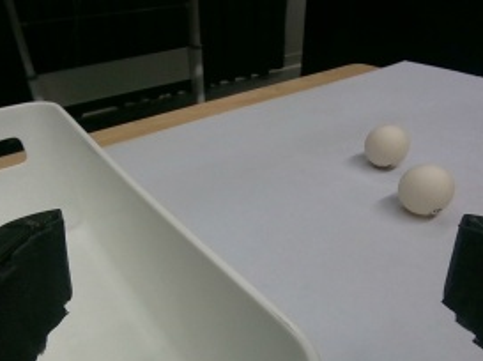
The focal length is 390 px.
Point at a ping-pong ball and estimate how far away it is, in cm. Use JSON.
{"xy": [425, 184], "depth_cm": 28.7}
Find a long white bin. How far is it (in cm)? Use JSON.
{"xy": [176, 349], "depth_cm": 20.6}
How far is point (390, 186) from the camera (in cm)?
34.5
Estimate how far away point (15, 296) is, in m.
0.069
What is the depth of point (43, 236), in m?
0.078
